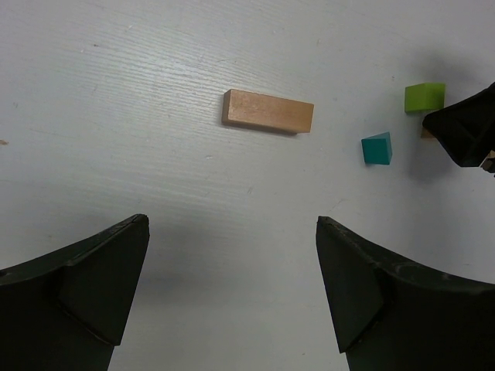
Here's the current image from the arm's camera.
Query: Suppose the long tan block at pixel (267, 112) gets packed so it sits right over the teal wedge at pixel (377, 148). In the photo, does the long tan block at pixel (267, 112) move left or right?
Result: right
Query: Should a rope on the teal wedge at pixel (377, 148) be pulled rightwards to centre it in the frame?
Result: no
